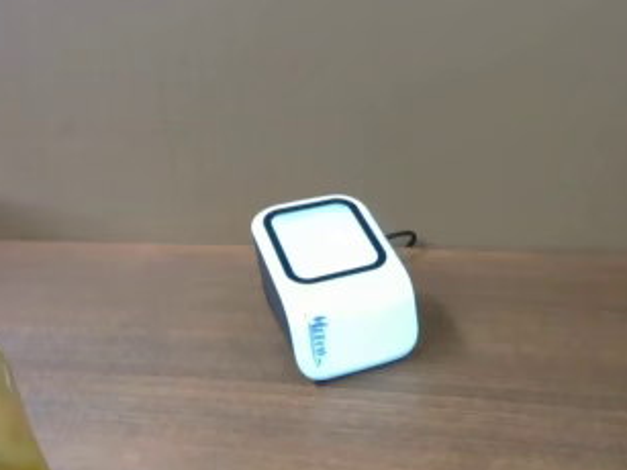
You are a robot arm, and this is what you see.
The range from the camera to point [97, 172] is 708 millimetres.
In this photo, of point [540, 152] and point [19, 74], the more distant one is point [19, 74].
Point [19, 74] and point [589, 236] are 560 millimetres apart.
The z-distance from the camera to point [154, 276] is 642 millimetres.
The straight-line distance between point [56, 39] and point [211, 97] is 152 millimetres.
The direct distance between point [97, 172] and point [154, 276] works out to 139 millimetres.
